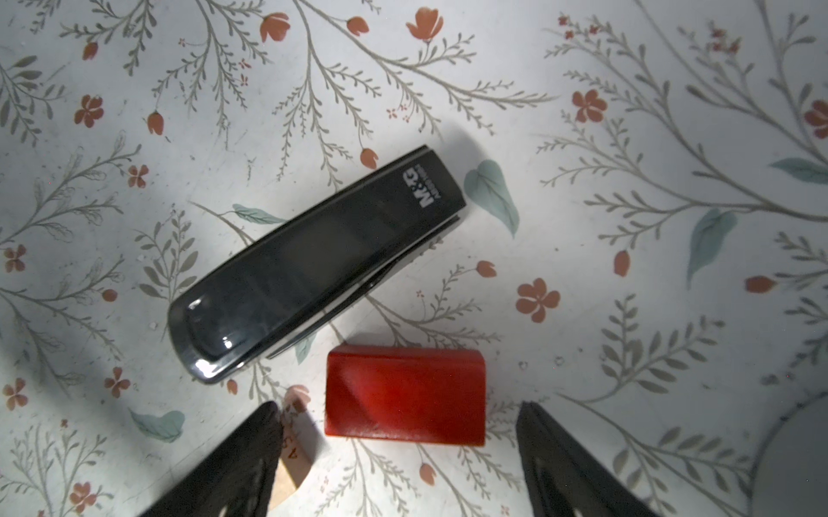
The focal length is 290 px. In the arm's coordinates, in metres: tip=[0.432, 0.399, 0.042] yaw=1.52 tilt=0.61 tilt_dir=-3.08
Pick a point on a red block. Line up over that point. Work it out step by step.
Red block: at (405, 396)
Going straight down, the gripper lands at: (405, 406)
Offset right in the image: about 0.000 m
Offset up in the image: about 0.003 m
Image right, in the arm's axes = (cos(yaw), sin(yaw)) = (cos(1.52), sin(1.52)) = (0.051, 0.999)
Image up, in the arm's axes = (-sin(yaw), cos(yaw)) = (-0.999, 0.051)
Move = offset right * image right + offset up * image up = 0.000 * (0.051, 0.999) + 0.003 * (-0.999, 0.051) = (-0.003, 0.000) m
Goal = tip + move = (0.432, 0.399) + (-0.003, 0.000) = (0.429, 0.399) m
Length of the move = sqrt((-0.003)^2 + 0.000^2) = 0.003 m
Lined up to begin with (within 0.02 m)? 0.003 < 0.02, so yes
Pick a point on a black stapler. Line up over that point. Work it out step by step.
Black stapler: at (313, 269)
Going straight down, the gripper lands at: (405, 406)
Offset right in the image: about -0.026 m
Offset up in the image: about 0.044 m
Image right, in the arm's axes = (cos(yaw), sin(yaw)) = (cos(1.52), sin(1.52)) = (0.051, 0.999)
Image up, in the arm's axes = (-sin(yaw), cos(yaw)) = (-0.999, 0.051)
Move = offset right * image right + offset up * image up = -0.026 * (0.051, 0.999) + 0.044 * (-0.999, 0.051) = (-0.045, -0.024) m
Goal = tip + move = (0.432, 0.399) + (-0.045, -0.024) = (0.387, 0.375) m
Length of the move = sqrt((-0.045)^2 + (-0.024)^2) = 0.051 m
Lined up to begin with (within 0.02 m)? 0.051 >= 0.02, so no
